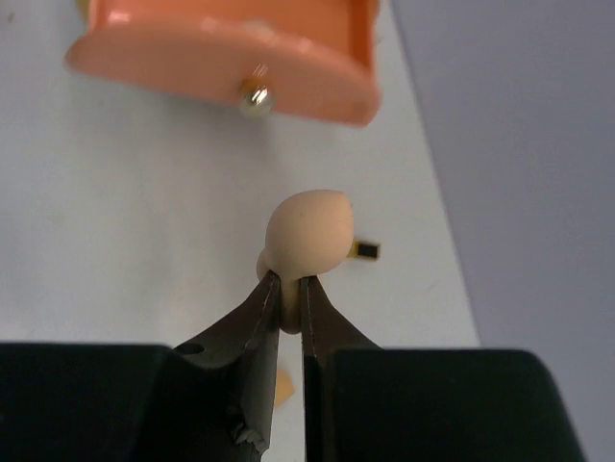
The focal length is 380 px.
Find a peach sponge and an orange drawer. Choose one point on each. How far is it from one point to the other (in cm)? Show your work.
Peach sponge: at (307, 231), depth ~ 13.3 cm
Orange drawer: at (221, 58), depth ~ 20.8 cm
Gap in the image plane ~ 10.8 cm
Depth gap = 20.8 - 13.3 = 7.5 cm
Distance = sqrt(gap in the image plane**2 + depth gap**2) = sqrt(10.8**2 + 7.5**2) = 13.1 cm
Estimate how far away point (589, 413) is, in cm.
45.7
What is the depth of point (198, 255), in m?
0.41
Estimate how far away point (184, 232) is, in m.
0.41
